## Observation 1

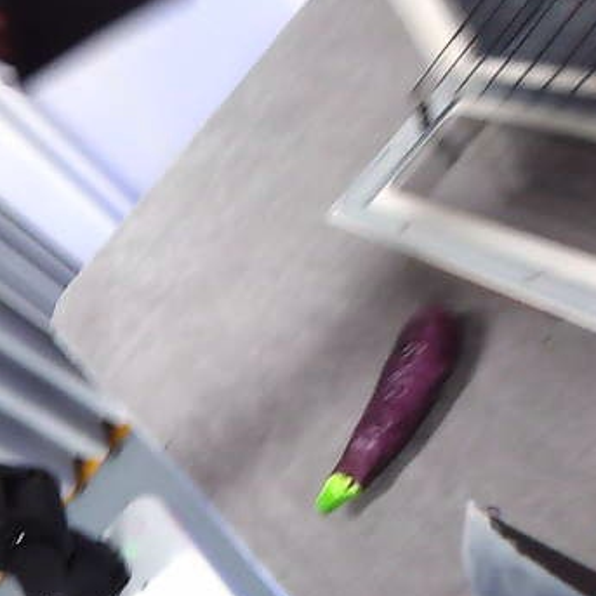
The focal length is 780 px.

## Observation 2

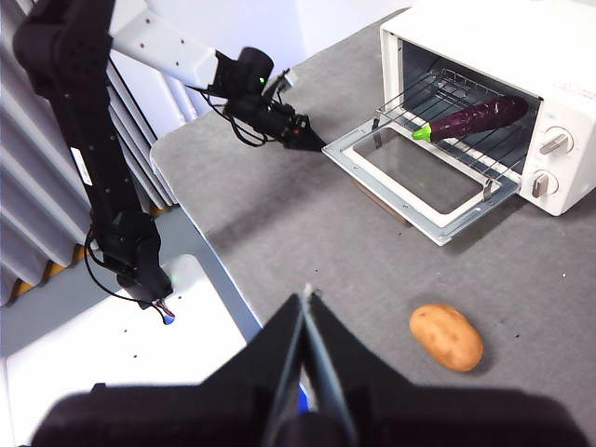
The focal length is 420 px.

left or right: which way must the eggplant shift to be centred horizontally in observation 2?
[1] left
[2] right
1
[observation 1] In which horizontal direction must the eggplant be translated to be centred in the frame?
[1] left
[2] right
1
